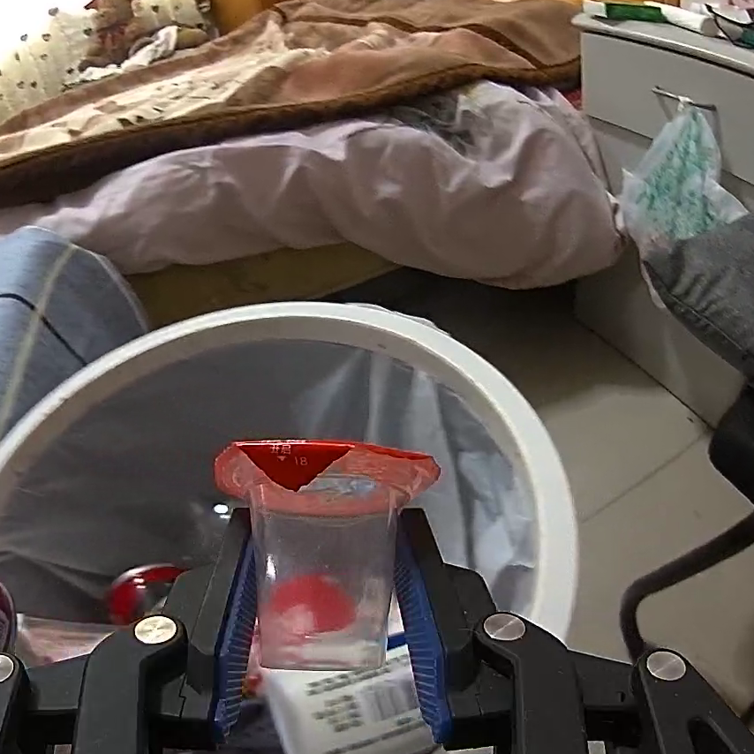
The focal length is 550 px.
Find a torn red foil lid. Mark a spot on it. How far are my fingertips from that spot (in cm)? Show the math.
Where the fingertips would meet: at (327, 542), depth ≈ 12.9 cm
Torn red foil lid: at (300, 468), depth ≈ 9.7 cm
Ahead = object depth − fingertip depth = 9.7 − 12.9 = -3.2 cm
Right of the fingertips ≈ -0.5 cm
Down from the fingertips ≈ -2.3 cm
Total distance = √(ahead² + right² + down²) = √((-3.2)² + (-0.5)² + (-2.3)²) = 4.0 cm
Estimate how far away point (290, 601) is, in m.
0.102
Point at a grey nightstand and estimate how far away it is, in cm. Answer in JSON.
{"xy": [707, 89], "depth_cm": 46.1}
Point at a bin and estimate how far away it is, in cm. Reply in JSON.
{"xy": [539, 478], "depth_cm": 16.0}
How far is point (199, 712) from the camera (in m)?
0.064
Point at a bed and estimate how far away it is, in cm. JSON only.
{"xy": [283, 124], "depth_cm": 62.1}
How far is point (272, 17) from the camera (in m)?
1.539
